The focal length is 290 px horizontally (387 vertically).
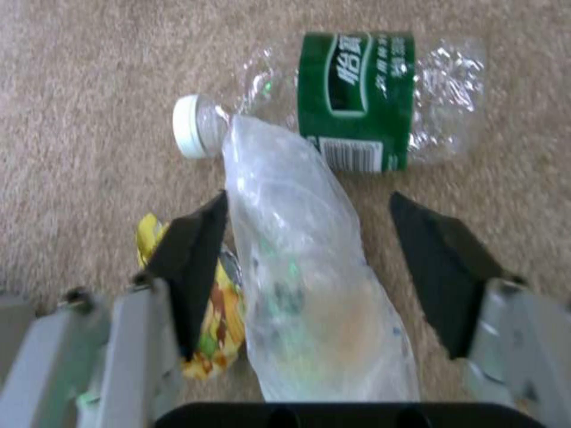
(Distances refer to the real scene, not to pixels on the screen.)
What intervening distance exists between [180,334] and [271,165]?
0.07 m

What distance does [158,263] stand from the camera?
8.2 centimetres

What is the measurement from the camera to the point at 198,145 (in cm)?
19.9

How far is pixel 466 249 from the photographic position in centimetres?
8.4

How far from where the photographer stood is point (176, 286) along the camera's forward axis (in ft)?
0.25

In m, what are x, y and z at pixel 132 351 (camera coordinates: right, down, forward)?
(-0.032, 0.022, 0.060)

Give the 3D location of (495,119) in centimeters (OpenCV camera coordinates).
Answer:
(12.3, -4.0, 17.0)

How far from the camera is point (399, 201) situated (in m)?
0.12

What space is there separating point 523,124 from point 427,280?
0.12m

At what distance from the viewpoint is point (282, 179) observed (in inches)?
5.16

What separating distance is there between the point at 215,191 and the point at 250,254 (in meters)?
0.10

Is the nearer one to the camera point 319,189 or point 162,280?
point 162,280

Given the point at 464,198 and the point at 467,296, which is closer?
the point at 467,296

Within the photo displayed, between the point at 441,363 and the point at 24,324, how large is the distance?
279 millimetres

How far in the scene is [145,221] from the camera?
8.56 inches

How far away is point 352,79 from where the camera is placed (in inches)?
5.68

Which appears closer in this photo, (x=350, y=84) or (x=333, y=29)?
(x=350, y=84)
